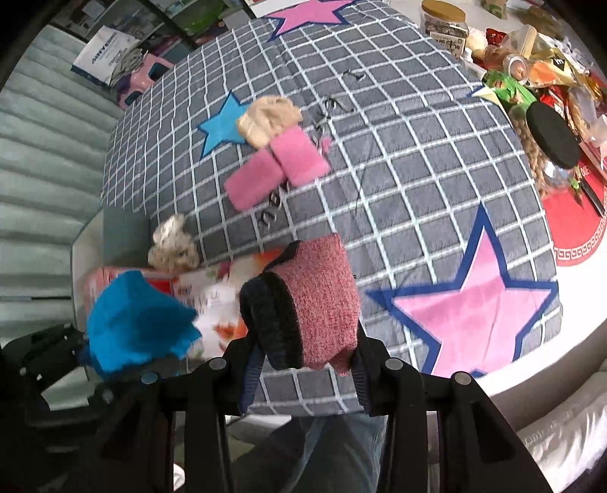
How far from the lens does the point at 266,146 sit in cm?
25.0

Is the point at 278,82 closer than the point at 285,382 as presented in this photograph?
No

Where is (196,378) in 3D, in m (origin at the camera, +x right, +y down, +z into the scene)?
(-0.039, 0.042, 0.068)

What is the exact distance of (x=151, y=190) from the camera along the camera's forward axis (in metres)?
0.337

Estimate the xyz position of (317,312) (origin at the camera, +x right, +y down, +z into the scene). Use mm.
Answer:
(4, 20, 86)

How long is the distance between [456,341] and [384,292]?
0.310ft

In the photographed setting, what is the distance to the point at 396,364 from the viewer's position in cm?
7.5

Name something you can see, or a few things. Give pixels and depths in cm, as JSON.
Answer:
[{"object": "red knit sock", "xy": [319, 300], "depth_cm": 8.8}, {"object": "cream scrunchie", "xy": [173, 247], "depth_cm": 25.7}, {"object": "checked bedspread", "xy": [417, 182], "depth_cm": 21.7}]

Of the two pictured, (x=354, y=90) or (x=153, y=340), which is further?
(x=354, y=90)

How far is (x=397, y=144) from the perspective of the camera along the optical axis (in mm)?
224

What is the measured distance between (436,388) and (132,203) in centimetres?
50.9

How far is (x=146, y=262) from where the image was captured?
0.308 m

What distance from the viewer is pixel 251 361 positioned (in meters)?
0.083

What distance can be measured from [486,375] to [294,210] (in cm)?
28.8

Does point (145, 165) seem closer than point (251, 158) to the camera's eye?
No

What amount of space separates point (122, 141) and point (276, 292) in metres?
0.647

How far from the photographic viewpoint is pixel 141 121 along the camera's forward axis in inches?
15.14

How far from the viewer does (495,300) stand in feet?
0.592
